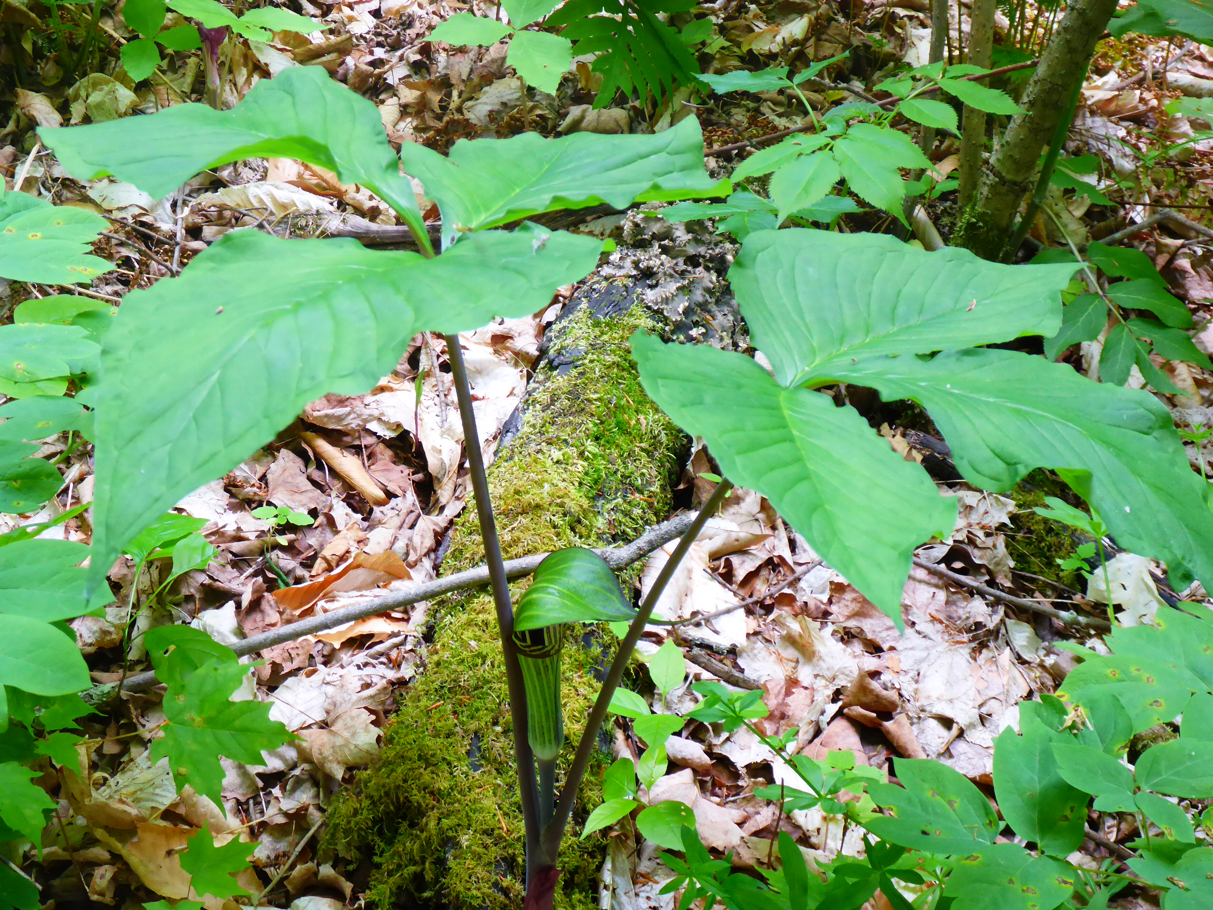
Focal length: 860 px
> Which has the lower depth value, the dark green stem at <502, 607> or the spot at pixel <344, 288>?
the spot at pixel <344, 288>
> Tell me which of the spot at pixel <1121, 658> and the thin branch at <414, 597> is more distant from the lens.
the thin branch at <414, 597>
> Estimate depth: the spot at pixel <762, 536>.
832 mm
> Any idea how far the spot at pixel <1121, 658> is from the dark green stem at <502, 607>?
366 mm
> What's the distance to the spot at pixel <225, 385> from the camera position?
264 mm
